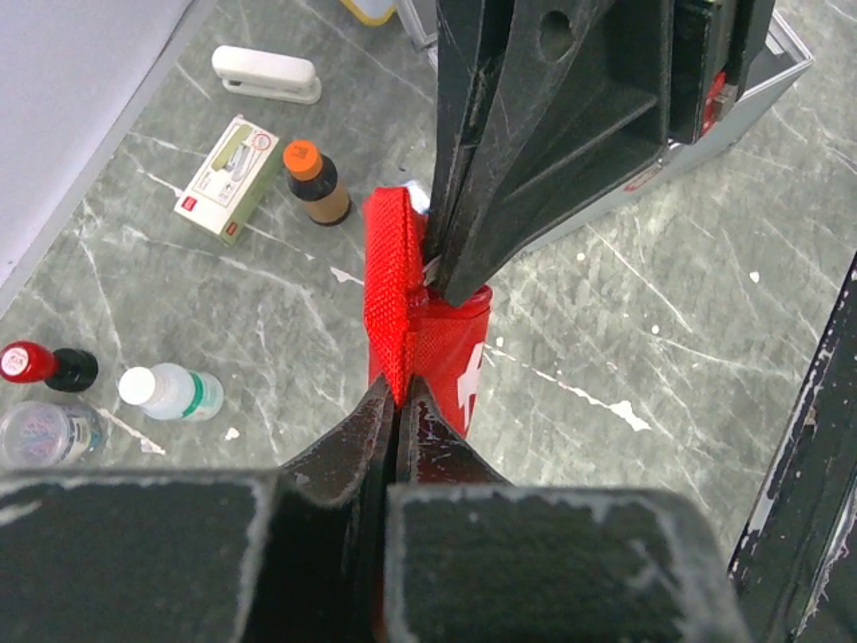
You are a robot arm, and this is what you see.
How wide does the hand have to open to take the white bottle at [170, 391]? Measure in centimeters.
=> approximately 4.5 centimeters
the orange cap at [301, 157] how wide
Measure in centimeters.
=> approximately 2.9 centimeters
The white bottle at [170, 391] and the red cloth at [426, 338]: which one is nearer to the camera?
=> the red cloth
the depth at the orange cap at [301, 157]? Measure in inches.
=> approximately 16.7 inches
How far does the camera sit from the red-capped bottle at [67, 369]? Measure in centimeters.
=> approximately 47.4 centimeters
